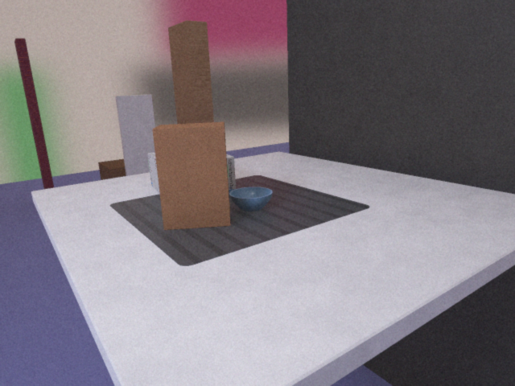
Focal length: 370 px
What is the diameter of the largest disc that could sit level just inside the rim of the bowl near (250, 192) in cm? 7.8
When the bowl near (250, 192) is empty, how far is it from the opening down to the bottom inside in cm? 2.7
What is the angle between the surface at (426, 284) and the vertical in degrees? 90
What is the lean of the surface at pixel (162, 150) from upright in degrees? 0
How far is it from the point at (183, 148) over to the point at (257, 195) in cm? 21.1
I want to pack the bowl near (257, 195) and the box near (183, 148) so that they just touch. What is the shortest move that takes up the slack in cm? 0.7
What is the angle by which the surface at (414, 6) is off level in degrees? 90
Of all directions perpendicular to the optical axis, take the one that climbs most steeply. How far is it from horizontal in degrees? 74
